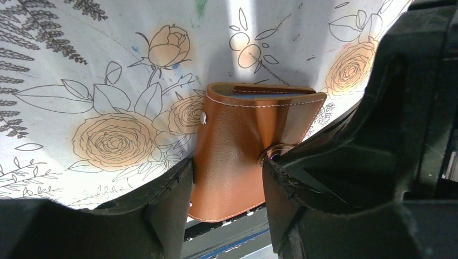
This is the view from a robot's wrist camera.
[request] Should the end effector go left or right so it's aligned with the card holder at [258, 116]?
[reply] right
